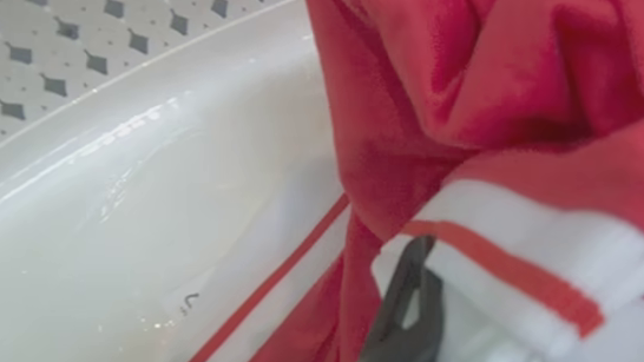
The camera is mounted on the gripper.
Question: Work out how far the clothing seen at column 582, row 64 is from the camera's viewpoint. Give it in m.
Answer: ~0.091 meters

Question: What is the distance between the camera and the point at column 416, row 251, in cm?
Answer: ~8.5 centimeters

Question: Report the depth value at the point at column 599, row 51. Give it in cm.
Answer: ~8.9 centimeters

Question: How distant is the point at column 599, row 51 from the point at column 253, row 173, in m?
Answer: ~0.132 meters

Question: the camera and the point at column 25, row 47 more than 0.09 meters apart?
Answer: Yes

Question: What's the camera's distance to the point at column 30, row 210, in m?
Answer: ~0.200 meters

